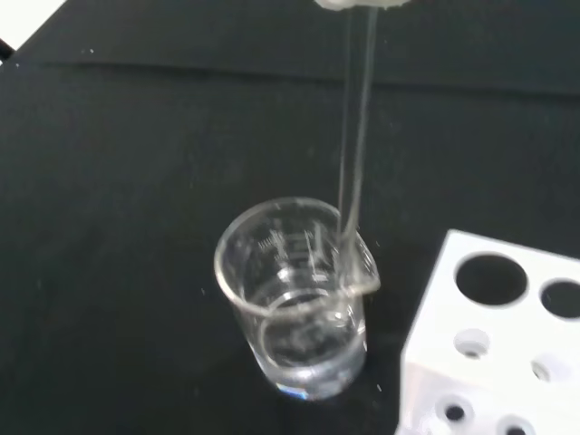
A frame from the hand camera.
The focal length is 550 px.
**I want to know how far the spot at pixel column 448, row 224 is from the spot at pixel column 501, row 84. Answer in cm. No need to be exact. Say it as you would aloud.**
Fifteen centimetres.

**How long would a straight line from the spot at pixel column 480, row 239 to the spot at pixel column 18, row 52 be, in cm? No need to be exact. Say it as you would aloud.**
Fifty-four centimetres.

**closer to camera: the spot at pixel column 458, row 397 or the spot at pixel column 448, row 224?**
The spot at pixel column 458, row 397.

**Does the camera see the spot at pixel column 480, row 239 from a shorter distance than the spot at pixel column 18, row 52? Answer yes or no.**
Yes.

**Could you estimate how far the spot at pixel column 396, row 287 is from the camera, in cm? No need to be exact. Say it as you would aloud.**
Thirty-five centimetres.

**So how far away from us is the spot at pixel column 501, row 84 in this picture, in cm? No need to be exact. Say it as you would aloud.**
Forty-five centimetres.

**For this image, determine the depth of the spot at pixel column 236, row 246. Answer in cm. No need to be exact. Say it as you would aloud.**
Twenty-seven centimetres.

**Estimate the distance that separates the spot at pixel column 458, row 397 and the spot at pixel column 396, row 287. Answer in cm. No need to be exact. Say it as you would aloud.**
Eight centimetres.

